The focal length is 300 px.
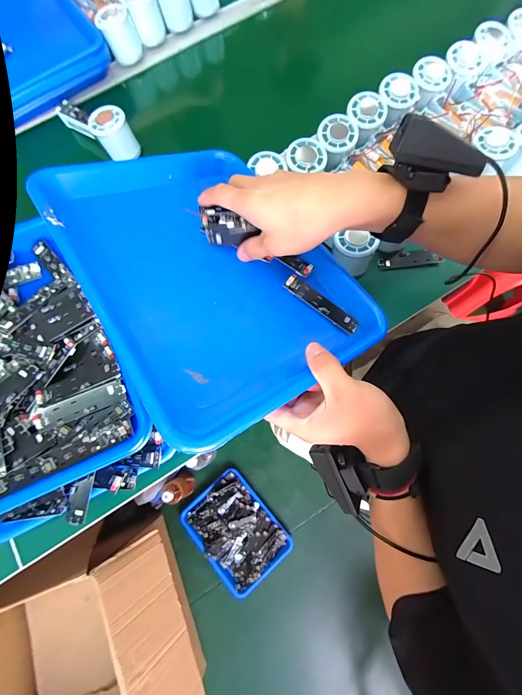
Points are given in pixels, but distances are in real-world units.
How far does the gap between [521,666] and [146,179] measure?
20.08 inches

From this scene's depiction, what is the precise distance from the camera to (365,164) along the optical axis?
1.423ft

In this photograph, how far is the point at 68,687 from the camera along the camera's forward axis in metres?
0.78

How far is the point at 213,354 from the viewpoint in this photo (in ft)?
0.93

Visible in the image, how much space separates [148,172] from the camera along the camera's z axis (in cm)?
36.3

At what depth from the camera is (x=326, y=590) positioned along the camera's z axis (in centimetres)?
111.9

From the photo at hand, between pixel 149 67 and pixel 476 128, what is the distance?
0.58 metres

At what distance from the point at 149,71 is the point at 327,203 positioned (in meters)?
0.58

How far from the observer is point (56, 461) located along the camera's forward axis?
326 millimetres

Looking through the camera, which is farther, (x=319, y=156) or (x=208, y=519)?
(x=208, y=519)

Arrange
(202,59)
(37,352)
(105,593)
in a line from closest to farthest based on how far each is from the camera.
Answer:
(37,352) → (202,59) → (105,593)

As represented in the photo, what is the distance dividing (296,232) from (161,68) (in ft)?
1.88

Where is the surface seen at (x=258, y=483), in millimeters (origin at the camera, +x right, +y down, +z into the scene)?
(-6, 494, 1076)

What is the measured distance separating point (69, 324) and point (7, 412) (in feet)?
0.39

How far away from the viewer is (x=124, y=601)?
0.68 meters

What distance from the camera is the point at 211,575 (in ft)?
3.42

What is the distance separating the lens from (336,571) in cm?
114.3

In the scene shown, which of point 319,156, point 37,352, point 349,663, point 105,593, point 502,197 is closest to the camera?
point 502,197

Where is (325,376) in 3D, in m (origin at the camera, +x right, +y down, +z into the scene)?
(0.055, 0.024, 0.246)

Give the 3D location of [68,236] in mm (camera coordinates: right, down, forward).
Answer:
(-179, -104, 282)

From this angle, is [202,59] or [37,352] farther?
[202,59]

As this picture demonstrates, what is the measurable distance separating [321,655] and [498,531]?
126.5 cm

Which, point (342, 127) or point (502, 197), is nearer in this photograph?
point (502, 197)
